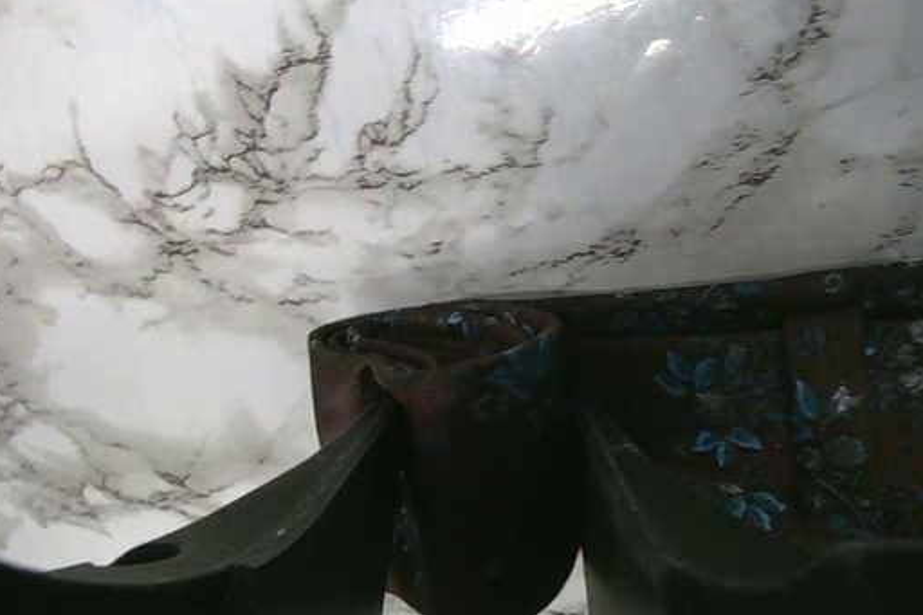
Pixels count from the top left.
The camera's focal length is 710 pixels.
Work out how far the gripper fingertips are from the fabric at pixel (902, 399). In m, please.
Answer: approximately 0.080m
